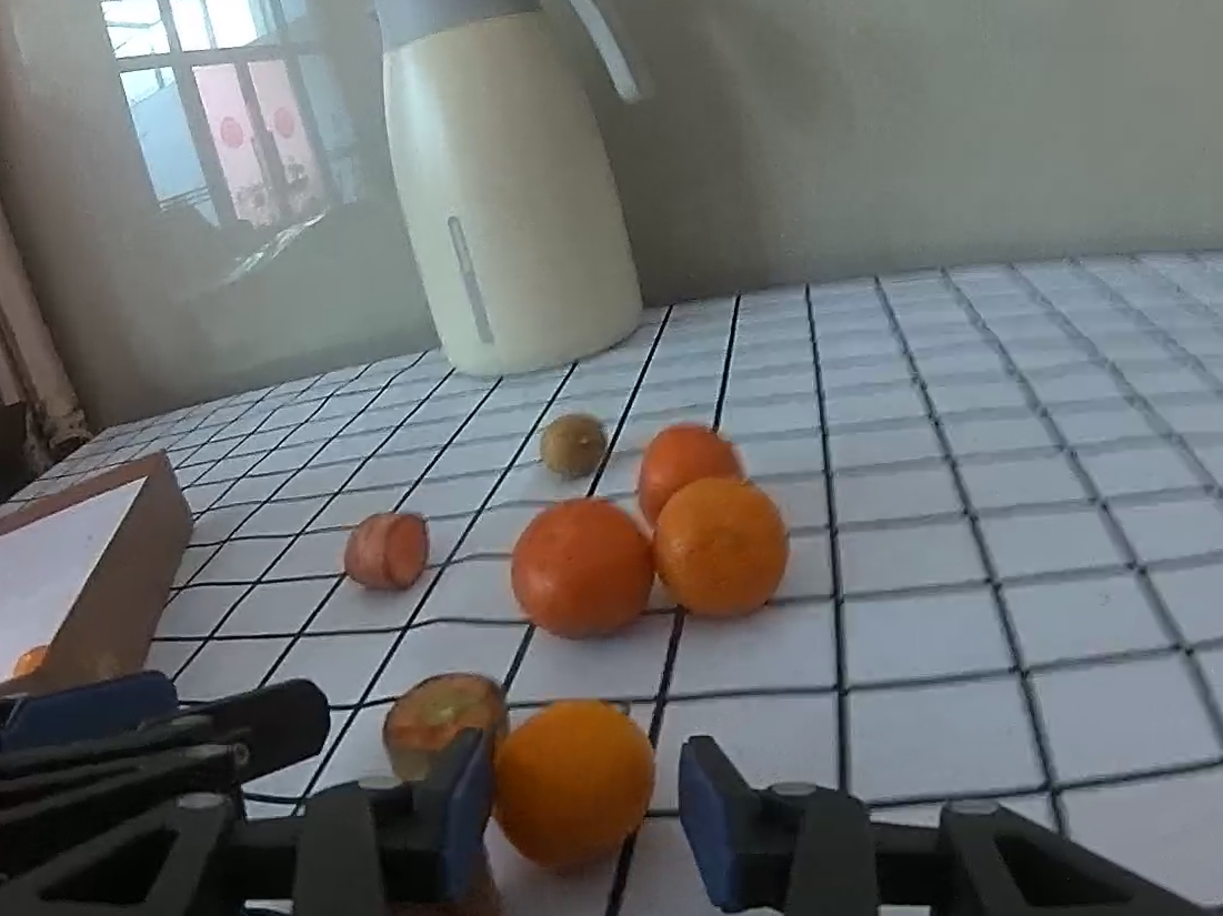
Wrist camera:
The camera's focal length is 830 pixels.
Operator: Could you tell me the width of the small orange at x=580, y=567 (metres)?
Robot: 0.040 m
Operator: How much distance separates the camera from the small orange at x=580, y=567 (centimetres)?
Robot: About 22.8 cm from the camera.
